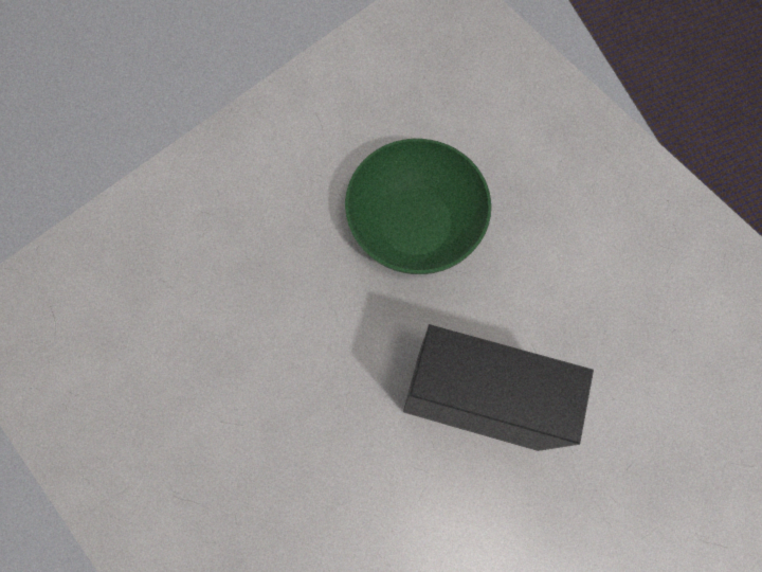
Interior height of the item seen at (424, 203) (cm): 3
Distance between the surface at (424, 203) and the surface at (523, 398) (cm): 16
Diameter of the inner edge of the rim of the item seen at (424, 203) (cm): 8
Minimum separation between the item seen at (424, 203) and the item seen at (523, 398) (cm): 4
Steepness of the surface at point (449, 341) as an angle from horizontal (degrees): 0
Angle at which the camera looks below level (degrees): 73
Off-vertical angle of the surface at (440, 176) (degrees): 44
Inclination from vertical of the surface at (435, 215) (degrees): 90
